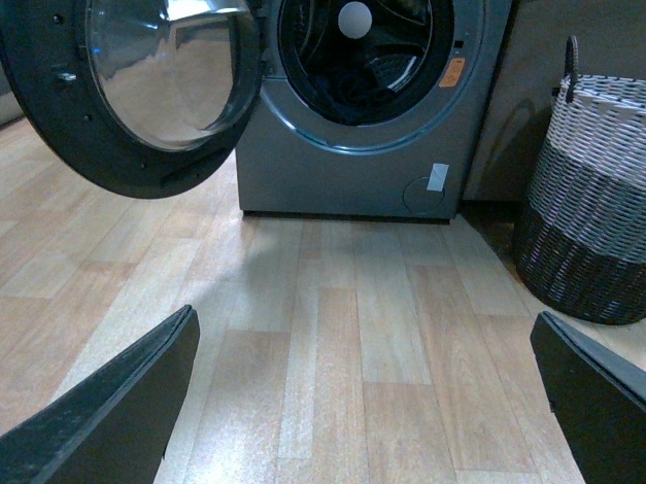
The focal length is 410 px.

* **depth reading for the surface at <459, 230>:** 1190mm
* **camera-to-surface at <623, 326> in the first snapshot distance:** 903mm
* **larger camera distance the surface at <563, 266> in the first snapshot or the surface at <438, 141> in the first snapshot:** The surface at <438, 141> in the first snapshot
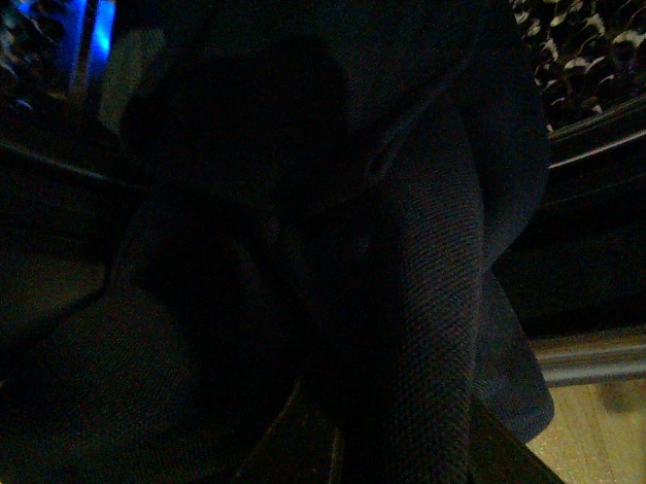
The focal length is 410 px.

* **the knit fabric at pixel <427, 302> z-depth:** 64mm
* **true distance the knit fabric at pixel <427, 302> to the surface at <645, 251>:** 197mm
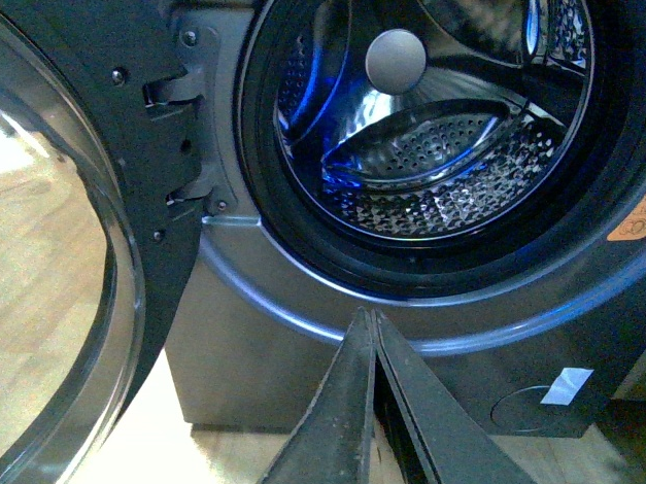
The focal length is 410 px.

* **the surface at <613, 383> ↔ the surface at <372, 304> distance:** 355mm
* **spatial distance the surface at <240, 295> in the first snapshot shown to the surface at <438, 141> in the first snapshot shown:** 611mm
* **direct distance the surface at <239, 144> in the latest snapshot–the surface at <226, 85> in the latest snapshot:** 52mm
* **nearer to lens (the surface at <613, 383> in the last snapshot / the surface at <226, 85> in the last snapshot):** The surface at <226, 85> in the last snapshot
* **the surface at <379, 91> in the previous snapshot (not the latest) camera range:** 86mm
